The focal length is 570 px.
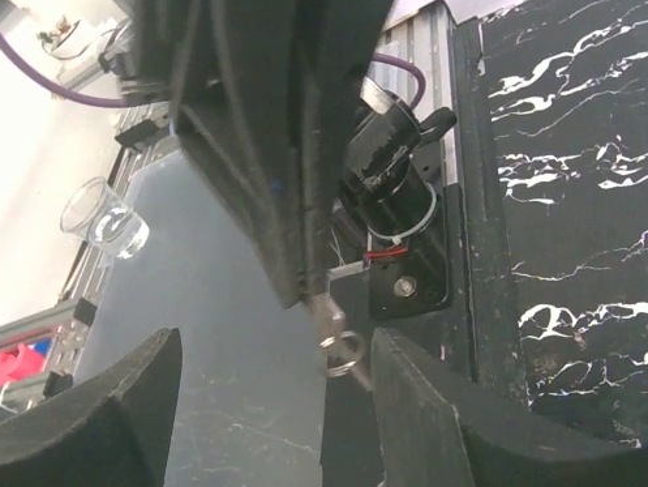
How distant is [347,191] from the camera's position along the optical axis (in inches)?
16.98

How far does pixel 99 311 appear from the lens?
2.413ft

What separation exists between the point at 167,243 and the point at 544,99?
0.475 m

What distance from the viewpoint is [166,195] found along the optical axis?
32.04 inches

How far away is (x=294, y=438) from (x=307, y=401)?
3.1cm

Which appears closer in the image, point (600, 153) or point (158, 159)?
point (600, 153)

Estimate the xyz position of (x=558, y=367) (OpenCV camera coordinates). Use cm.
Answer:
(14.9, 7.9, 36.8)

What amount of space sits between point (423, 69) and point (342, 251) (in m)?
0.242

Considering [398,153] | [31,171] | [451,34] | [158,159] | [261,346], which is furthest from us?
[31,171]

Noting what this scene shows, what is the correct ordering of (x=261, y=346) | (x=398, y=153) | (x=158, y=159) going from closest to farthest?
1. (x=398, y=153)
2. (x=261, y=346)
3. (x=158, y=159)

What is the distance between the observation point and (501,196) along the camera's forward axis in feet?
1.556

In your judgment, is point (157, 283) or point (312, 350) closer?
point (312, 350)

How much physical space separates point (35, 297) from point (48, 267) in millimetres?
127

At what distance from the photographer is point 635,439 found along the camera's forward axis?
322 millimetres

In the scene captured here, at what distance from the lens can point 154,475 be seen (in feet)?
0.361

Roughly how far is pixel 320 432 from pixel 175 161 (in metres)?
0.555

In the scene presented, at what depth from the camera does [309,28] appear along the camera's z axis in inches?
6.13

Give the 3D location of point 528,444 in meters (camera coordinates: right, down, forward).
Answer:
(0.024, 0.024, 0.068)

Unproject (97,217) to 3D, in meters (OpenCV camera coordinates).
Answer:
(-0.300, -0.034, 0.727)

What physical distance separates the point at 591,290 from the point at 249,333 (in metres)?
0.302

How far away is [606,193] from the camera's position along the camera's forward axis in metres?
0.423

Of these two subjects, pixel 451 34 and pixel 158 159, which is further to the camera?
pixel 158 159

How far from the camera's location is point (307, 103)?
0.168m
